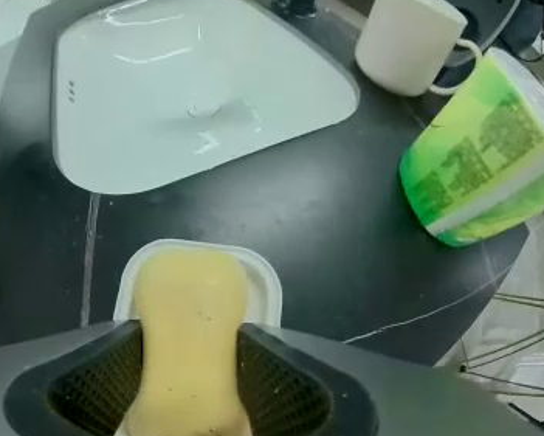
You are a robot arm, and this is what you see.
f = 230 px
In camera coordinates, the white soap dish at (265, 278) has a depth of 14.8 cm.
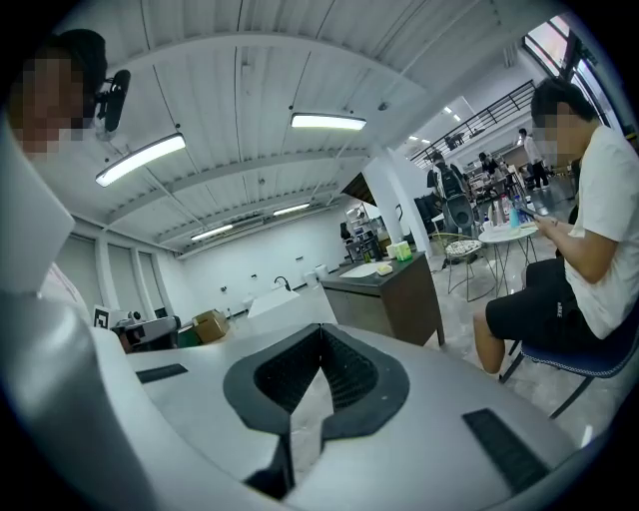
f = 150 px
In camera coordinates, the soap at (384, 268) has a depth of 78.0 cm.
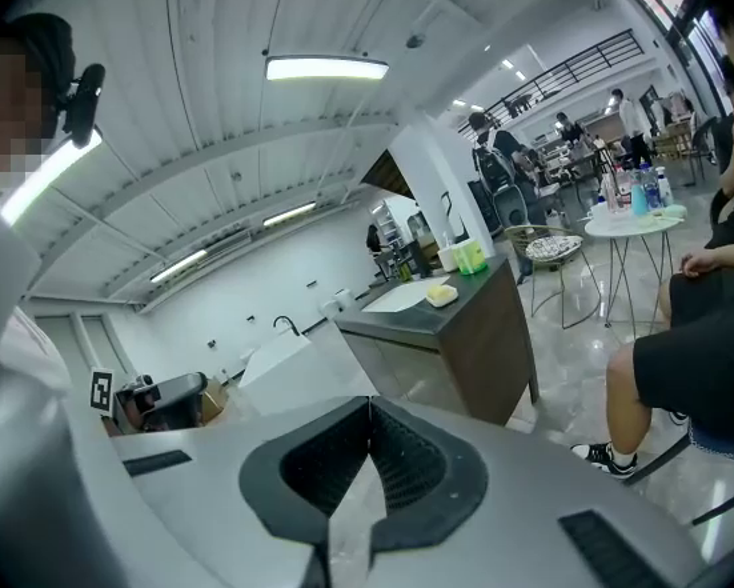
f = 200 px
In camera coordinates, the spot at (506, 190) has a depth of 156.4 cm.
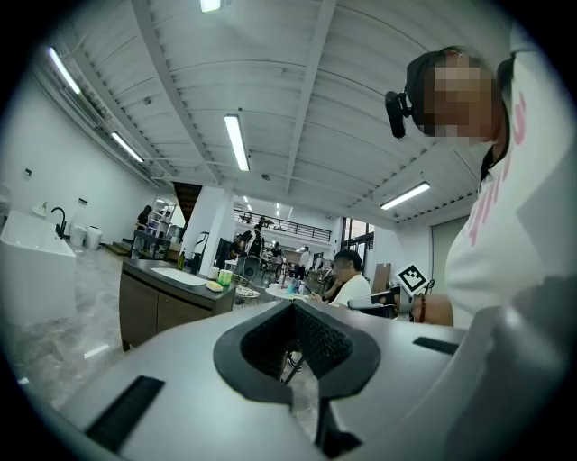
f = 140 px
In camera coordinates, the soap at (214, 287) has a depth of 72.3 cm.
